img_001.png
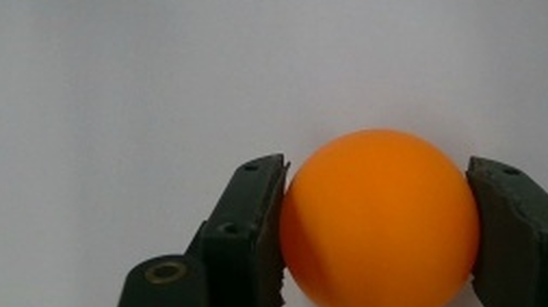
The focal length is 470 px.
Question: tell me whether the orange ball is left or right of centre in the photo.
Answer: Right

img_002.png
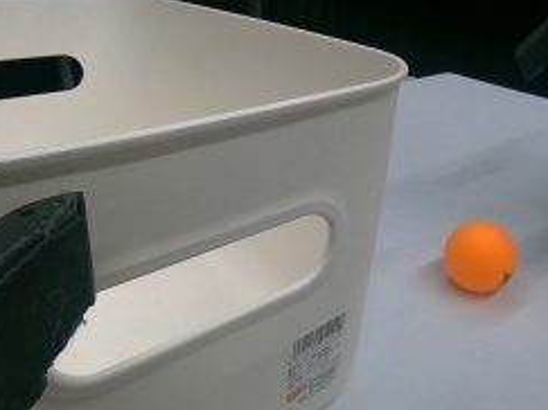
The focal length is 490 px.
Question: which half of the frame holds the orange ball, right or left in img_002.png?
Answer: Right

